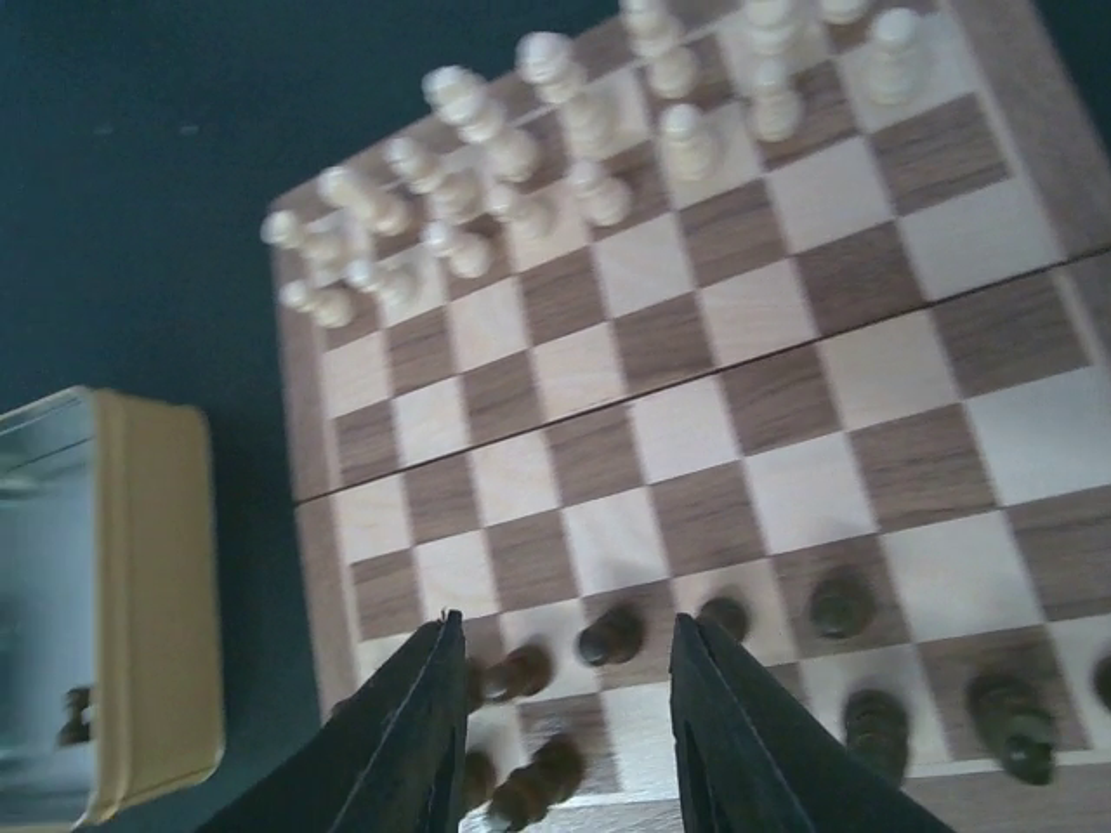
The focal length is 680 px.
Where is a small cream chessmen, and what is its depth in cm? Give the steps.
Position in the image: (653, 30)
Opposite edges: (638, 54), (683, 36)
Size in pixels = √((683 - 638)² + (54 - 36)²) = 48 px
Actual size ≈ 1.5 cm
Distance = focal length × actual size / size in pixels = 680 × 1.5 / 48 = 21.2 cm
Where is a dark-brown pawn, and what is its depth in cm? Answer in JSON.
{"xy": [611, 641], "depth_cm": 19.3}
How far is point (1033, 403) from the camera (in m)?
0.177
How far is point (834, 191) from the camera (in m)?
0.207
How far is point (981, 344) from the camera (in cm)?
18.4
